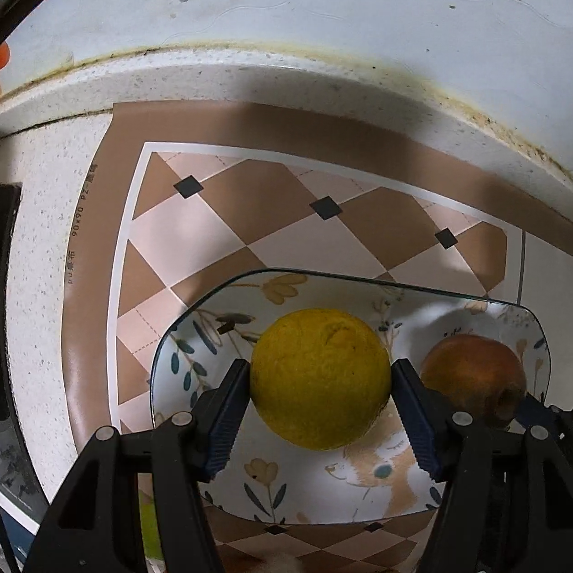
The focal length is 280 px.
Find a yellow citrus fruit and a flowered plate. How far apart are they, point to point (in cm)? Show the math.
Yellow citrus fruit: pixel (321, 370), depth ≈ 9.4 cm
Flowered plate: pixel (275, 481), depth ≈ 14.4 cm
Gap in the image plane ≈ 9.6 cm
Depth gap = 14.4 − 9.4 = 5.0 cm
Distance = √(gap in the image plane² + depth gap²) = √(9.6² + 5.0²) = 10.8 cm
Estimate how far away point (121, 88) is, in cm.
10.8
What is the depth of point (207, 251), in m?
0.145
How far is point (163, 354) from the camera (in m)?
0.116
